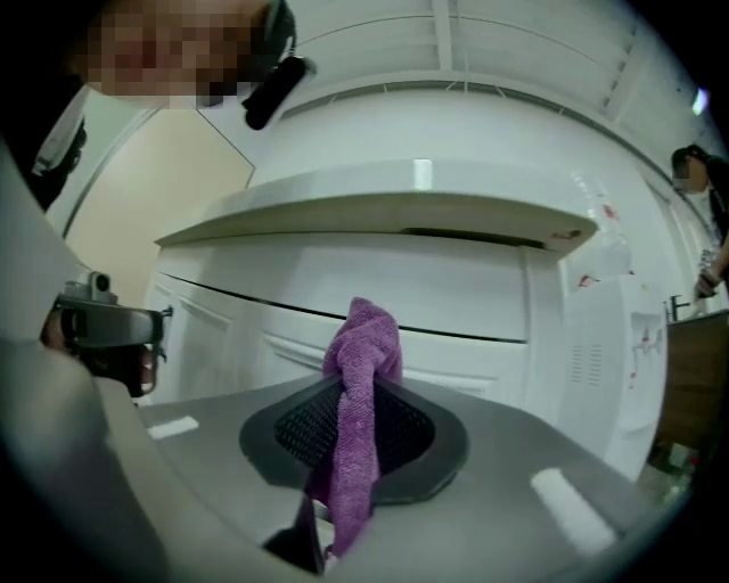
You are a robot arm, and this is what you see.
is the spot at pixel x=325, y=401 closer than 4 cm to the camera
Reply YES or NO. NO
